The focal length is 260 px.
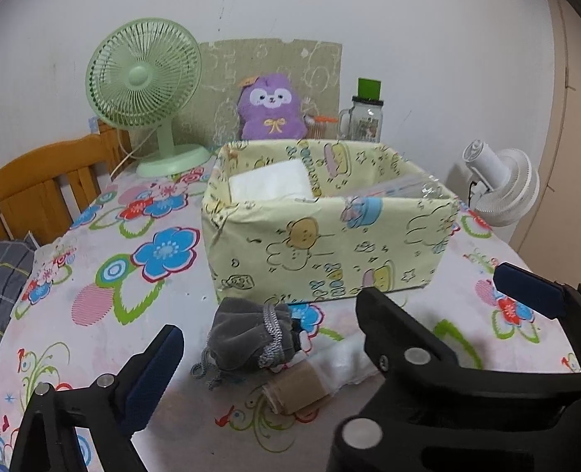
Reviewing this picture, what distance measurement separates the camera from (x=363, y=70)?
55.8 cm

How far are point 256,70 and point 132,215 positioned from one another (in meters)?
0.45

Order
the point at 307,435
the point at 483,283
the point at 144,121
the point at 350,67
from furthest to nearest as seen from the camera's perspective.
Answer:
1. the point at 350,67
2. the point at 144,121
3. the point at 483,283
4. the point at 307,435

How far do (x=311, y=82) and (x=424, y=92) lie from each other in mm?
349

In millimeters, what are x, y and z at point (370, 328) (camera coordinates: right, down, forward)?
(28, 31, 81)

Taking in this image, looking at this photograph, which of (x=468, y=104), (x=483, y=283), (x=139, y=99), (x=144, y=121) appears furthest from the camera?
(x=468, y=104)

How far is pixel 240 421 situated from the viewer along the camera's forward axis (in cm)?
12.9

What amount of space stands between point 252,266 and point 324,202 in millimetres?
63

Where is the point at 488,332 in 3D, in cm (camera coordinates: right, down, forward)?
(19.4, 8.7, 17.9)

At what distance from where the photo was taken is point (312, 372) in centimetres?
14.4

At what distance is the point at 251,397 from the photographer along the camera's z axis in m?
0.14

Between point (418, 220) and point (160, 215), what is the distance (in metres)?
0.33

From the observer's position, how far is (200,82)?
0.52m

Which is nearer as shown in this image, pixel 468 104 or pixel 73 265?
pixel 73 265

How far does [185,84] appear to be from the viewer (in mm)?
362

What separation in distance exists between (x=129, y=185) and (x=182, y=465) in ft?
1.61

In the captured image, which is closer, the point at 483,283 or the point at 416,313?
the point at 416,313

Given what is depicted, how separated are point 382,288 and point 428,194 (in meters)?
0.09

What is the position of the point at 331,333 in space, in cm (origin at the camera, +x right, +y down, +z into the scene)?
(3.3, 7.6, 18.8)

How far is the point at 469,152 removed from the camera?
61.3 centimetres

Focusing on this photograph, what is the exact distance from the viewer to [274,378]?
0.465 feet

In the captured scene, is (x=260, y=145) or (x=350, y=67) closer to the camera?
(x=260, y=145)

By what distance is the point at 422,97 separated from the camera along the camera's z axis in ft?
2.01
